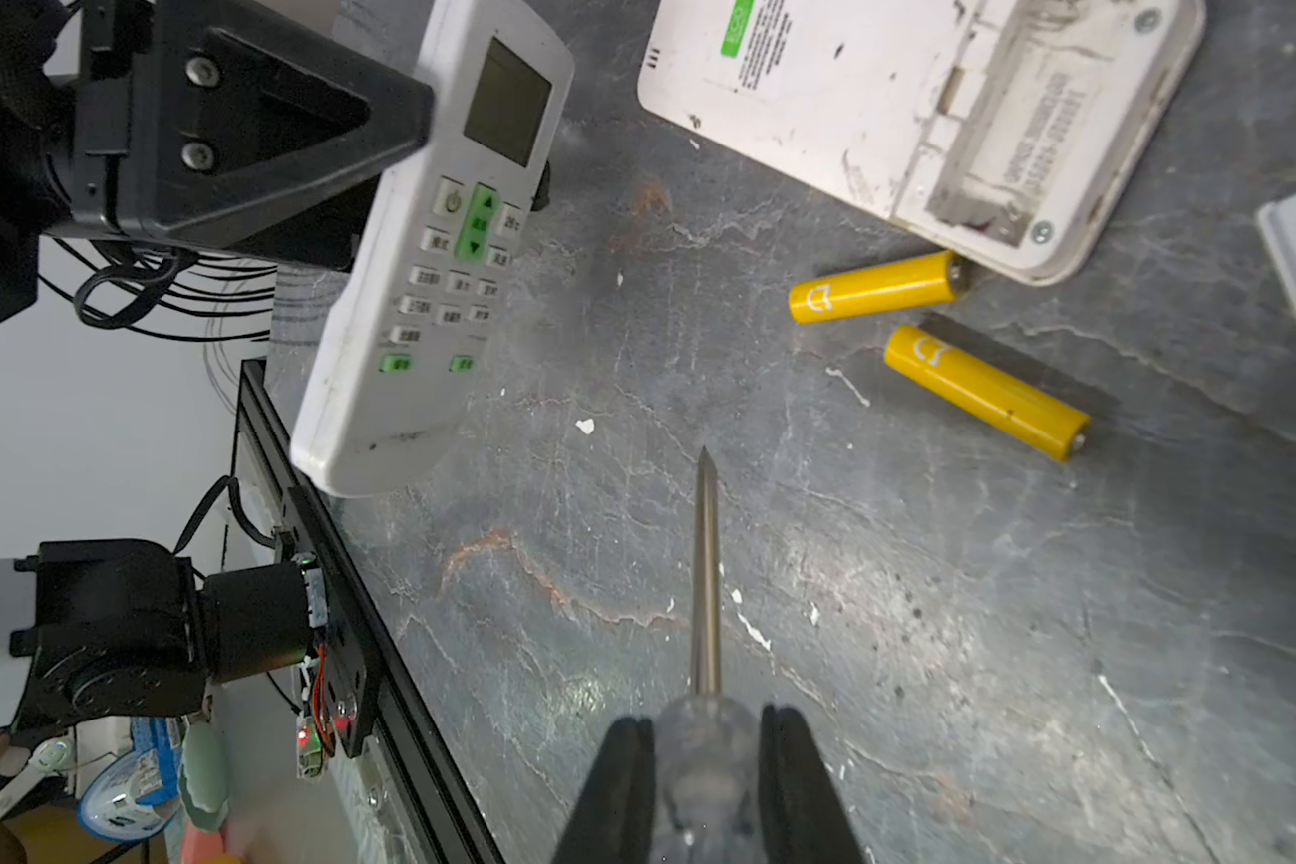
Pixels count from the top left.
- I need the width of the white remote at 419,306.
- 4.6 cm
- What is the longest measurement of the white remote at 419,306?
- 14.3 cm
